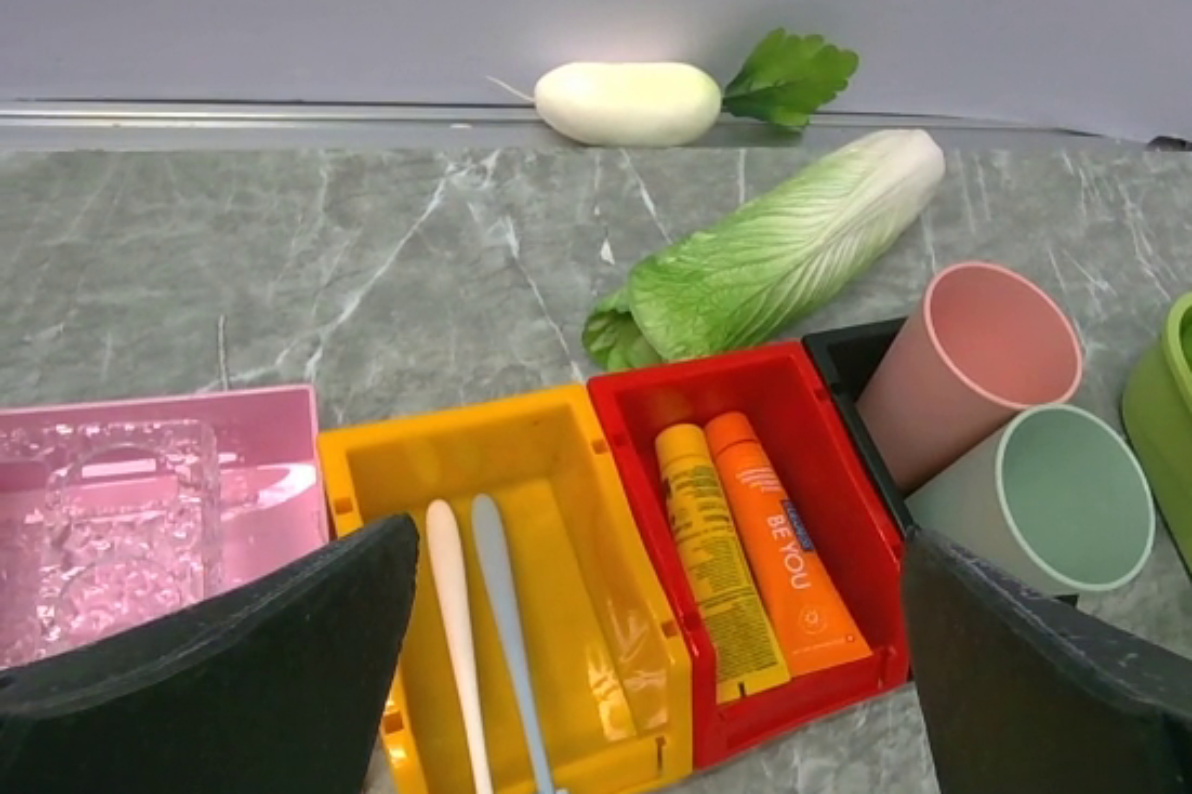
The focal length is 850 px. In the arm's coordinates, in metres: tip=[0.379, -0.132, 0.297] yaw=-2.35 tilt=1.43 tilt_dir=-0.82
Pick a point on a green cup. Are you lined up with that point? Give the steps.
Green cup: at (1050, 500)
Spot straight below the gripper: (508, 778)
Gap right in the image ≈ 0.248 m
Gap up in the image ≈ 0.136 m
Image right, in the arm's axes = (cos(yaw), sin(yaw)) = (cos(-2.35), sin(-2.35)) = (-0.703, -0.711)
Image up, in the arm's axes = (-sin(yaw), cos(yaw)) = (0.711, -0.703)
Move = gap right × image right + gap up × image up = 0.248 × (-0.703, -0.711) + 0.136 × (0.711, -0.703) = (-0.078, -0.272) m
Goal = tip + move = (0.379, -0.132) + (-0.078, -0.272) = (0.301, -0.404) m
Length of the move = √((-0.078)² + (-0.272)²) = 0.283 m
Lined up (within 0.02 m)? 0.283 ≥ 0.02, so no
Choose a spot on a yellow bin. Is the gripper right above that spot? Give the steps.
Yellow bin: at (608, 654)
Spot straight below the gripper: (508, 778)
Gap right in the image ≈ 0.045 m
Gap up in the image ≈ 0.065 m
Image right, in the arm's axes = (cos(yaw), sin(yaw)) = (cos(-2.35), sin(-2.35)) = (-0.703, -0.711)
Image up, in the arm's axes = (-sin(yaw), cos(yaw)) = (0.711, -0.703)
Move = gap right × image right + gap up × image up = 0.045 × (-0.703, -0.711) + 0.065 × (0.711, -0.703) = (0.015, -0.078) m
Goal = tip + move = (0.379, -0.132) + (0.015, -0.078) = (0.394, -0.210) m
Length of the move = √(0.015² + (-0.078)²) = 0.079 m
Lined up (within 0.02 m)? 0.079 ≥ 0.02, so no
